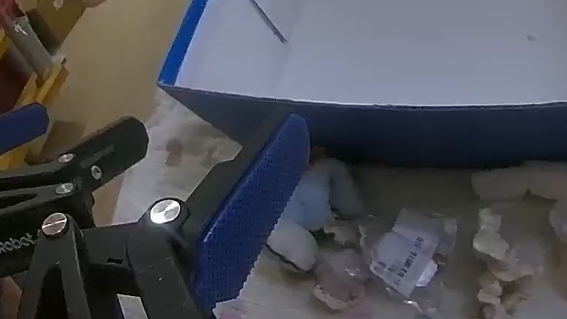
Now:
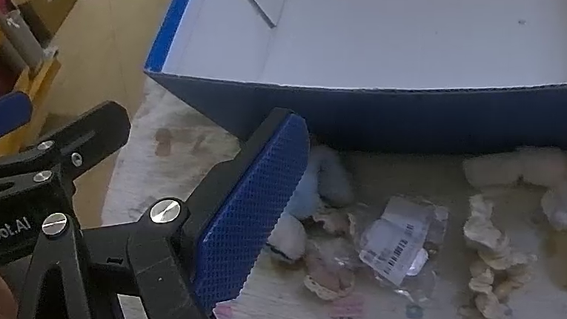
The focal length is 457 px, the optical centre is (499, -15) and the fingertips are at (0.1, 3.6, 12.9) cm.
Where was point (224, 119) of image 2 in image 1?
[234, 132]
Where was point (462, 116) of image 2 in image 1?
[474, 131]
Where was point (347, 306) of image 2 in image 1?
[357, 316]
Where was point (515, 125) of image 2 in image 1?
[523, 140]
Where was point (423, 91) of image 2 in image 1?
[432, 107]
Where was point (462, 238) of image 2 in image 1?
[471, 250]
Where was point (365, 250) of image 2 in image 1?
[375, 261]
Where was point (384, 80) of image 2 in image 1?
[394, 97]
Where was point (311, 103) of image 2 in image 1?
[321, 117]
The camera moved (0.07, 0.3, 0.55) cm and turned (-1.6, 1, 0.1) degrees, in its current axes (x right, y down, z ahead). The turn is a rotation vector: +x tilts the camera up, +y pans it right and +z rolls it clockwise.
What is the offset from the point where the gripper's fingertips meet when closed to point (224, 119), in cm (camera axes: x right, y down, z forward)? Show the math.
Same point in image 1: (234, 132)
Lens distortion: too large to triangulate
Estimated depth ≈ 27.5 cm
Right of the camera ≈ -19.8 cm
Down from the camera ≈ 9.7 cm
Offset = (right, down, depth) - fingertips = (-19.8, 9.7, 27.5) - (0.1, 3.6, 12.9) = (-19.9, 6.1, 14.6) cm
Would closing now pinch that exact spot? no
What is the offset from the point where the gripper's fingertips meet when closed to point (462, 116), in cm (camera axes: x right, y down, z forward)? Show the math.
Same point in image 1: (474, 131)
Lens distortion: small
Corrected for the turn = (474, 131) rotated by (1.6, -1, -0.1) degrees = (466, 117)
Disparity in x = 466 - 462 = 4 px, too small to triangulate
Estimated depth ≈ 22.7 cm
Right of the camera ≈ -1.9 cm
Down from the camera ≈ 6.7 cm
Offset = (right, down, depth) - fingertips = (-1.9, 6.7, 22.7) - (0.1, 3.6, 12.9) = (-2.0, 3.1, 9.8) cm
Would closing now pinch that exact spot? no
